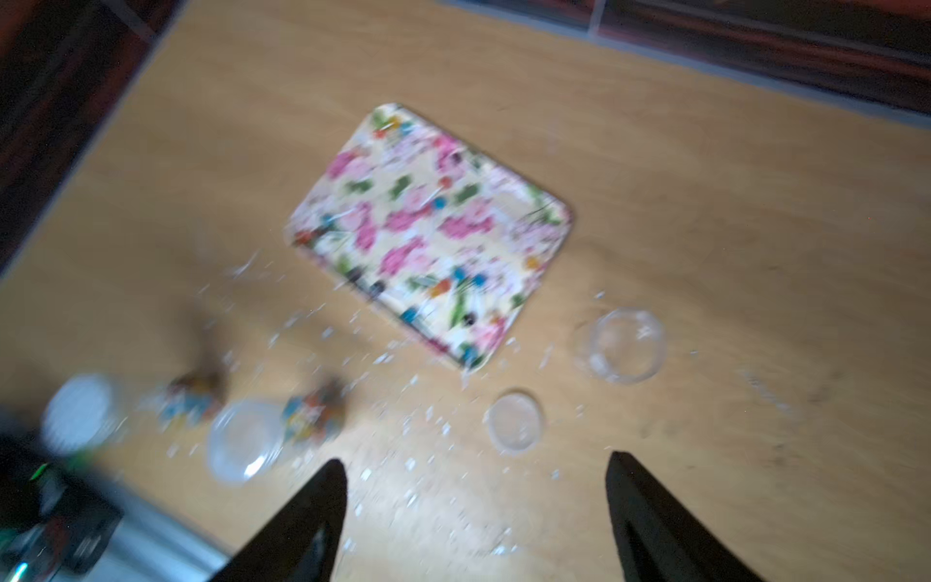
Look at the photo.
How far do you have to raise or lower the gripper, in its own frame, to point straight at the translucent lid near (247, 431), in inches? 4.7 inches down
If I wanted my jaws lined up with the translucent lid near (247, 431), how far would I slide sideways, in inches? 7.0 inches left
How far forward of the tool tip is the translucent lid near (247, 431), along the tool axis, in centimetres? 11.7 centimetres
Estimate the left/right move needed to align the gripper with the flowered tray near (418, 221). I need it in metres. 0.069 metres left
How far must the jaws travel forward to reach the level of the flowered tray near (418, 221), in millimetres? 333 millimetres
